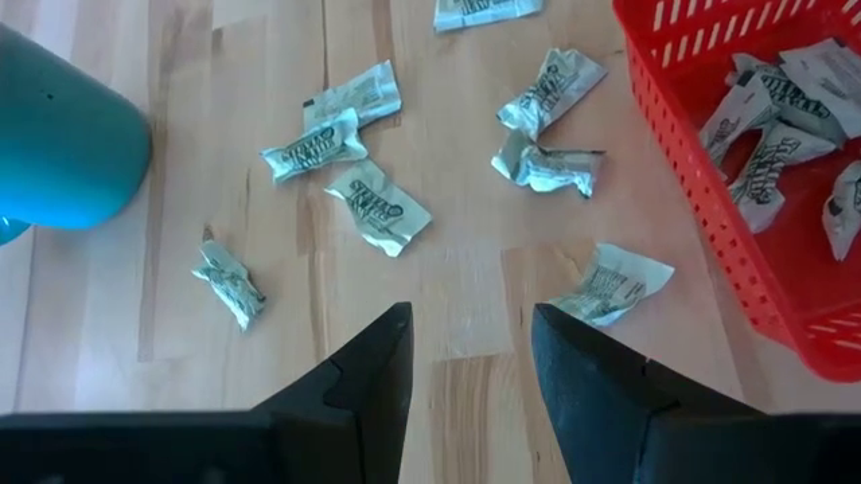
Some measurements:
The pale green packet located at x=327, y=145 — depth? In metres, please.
0.243m
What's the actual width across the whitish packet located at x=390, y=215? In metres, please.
0.029m
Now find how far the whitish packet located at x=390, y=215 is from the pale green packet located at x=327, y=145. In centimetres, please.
5.7cm
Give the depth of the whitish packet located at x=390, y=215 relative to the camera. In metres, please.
0.227m
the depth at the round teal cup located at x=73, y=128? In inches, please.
9.4in
